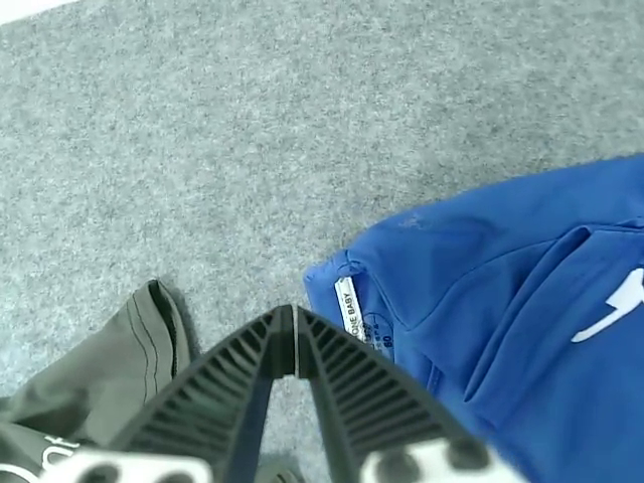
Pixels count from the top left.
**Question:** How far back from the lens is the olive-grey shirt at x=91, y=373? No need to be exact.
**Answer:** ~26 cm

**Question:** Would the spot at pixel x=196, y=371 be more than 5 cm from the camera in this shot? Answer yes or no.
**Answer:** yes

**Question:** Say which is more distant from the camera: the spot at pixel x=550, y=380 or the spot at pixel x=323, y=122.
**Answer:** the spot at pixel x=323, y=122

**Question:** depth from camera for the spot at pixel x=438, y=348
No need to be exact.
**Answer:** ~21 cm

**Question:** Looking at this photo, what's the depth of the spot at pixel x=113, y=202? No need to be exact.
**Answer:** ~30 cm

